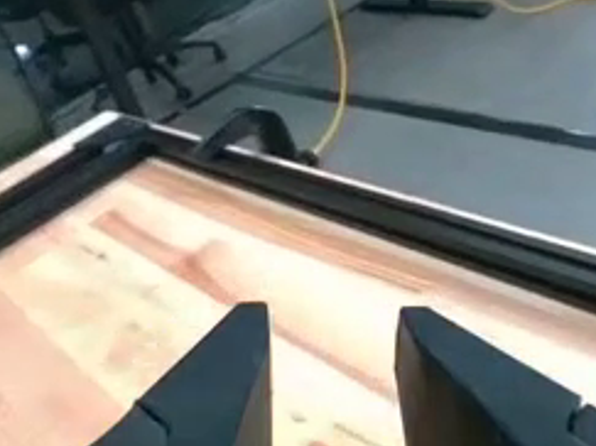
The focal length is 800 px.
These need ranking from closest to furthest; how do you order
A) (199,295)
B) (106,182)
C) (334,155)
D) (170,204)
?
(199,295), (170,204), (106,182), (334,155)

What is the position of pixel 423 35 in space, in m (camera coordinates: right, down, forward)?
(0.510, -0.768, 3.251)

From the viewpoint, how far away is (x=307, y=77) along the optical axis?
3.24 meters

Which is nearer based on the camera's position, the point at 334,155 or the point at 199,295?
the point at 199,295

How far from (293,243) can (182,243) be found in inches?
3.74

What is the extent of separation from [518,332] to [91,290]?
1.016 feet

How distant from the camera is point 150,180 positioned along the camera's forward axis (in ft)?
2.30

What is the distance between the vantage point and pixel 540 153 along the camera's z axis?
2213 mm

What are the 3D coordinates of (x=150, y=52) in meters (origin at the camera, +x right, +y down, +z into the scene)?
(-0.672, -0.778, 3.583)

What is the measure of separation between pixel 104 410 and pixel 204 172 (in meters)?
0.27

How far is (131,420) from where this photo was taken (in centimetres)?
7.3

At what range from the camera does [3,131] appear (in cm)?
334.1

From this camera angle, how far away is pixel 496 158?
227.1 centimetres

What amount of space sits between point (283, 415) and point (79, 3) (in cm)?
229.9

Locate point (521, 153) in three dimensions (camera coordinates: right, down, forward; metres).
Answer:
(0.623, -0.197, 2.245)

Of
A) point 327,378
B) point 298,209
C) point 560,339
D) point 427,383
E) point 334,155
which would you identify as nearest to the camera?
point 427,383

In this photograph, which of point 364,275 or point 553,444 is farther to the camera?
point 364,275

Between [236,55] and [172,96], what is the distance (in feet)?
1.31

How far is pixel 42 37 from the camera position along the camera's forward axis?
365.0 cm

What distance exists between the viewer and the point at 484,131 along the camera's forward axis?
2421 millimetres

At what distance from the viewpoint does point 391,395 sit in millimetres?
392

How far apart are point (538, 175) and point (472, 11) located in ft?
4.36

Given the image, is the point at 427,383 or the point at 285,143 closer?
the point at 427,383
